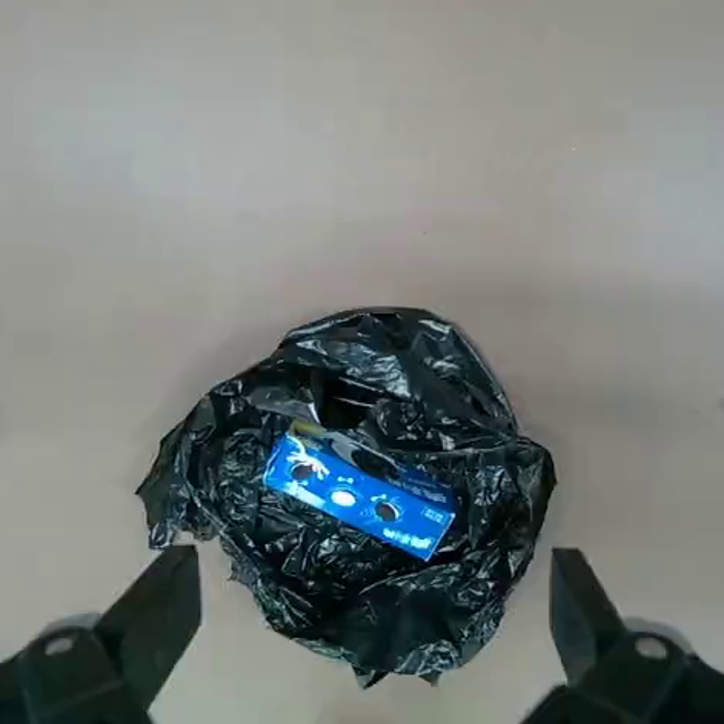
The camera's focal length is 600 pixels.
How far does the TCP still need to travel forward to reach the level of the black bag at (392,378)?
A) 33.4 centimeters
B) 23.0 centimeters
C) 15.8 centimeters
A
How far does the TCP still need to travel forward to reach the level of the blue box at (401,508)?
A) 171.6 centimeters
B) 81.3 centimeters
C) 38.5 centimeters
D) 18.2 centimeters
C
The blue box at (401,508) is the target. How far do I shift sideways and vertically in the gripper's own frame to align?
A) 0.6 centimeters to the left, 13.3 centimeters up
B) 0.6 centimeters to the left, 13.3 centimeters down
B
